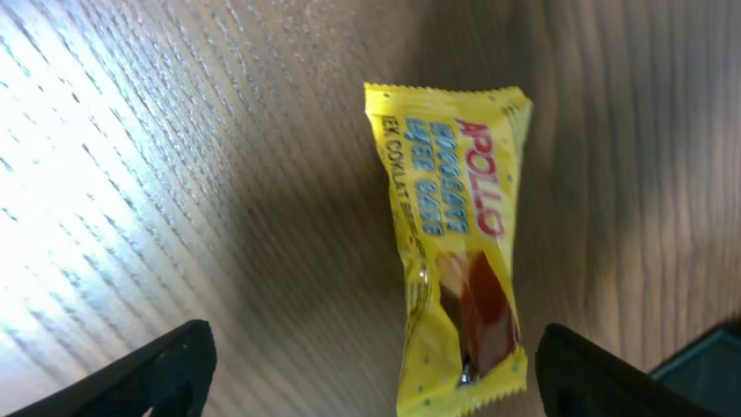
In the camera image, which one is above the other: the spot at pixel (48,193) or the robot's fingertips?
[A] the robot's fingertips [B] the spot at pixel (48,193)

[B]

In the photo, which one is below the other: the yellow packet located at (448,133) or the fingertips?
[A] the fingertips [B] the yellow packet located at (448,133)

[A]

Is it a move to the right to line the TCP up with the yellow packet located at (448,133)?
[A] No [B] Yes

[B]

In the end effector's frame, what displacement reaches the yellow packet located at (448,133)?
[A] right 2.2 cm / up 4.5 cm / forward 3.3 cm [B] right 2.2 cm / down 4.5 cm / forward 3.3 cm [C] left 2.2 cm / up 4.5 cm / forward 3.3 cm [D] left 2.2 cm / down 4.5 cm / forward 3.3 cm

[A]

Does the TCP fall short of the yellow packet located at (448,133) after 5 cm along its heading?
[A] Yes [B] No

[B]

